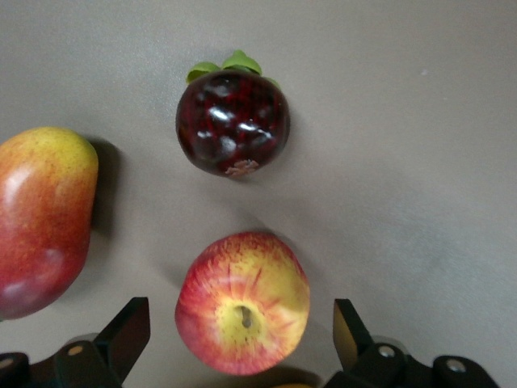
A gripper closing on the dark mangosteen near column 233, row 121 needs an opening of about 5.8 cm.
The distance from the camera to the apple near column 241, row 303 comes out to 15.1 cm.
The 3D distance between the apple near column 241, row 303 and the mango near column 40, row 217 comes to 11.5 cm.
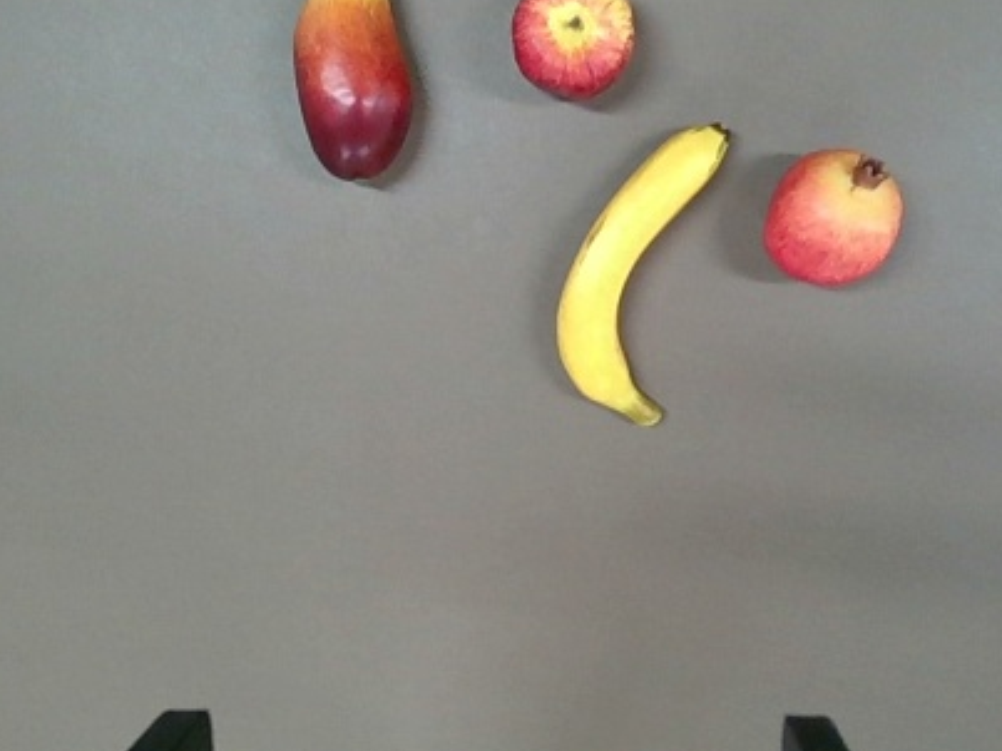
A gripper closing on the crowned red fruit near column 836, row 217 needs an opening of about 7.4 cm.
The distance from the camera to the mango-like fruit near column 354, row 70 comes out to 55.4 cm.
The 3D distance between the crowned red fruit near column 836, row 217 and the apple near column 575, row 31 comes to 17.9 cm.
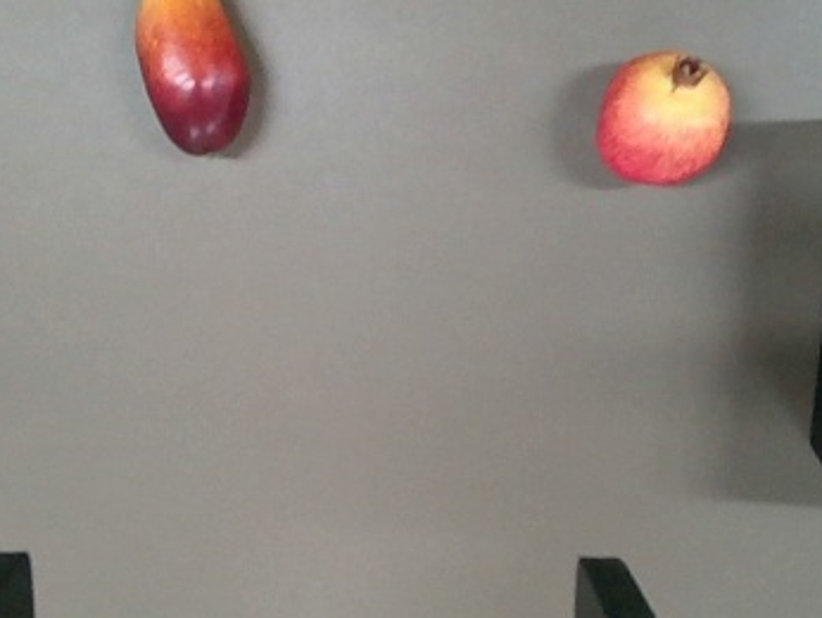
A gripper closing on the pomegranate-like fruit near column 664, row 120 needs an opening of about 7.3 cm.
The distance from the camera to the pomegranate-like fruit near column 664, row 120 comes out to 52.1 cm.
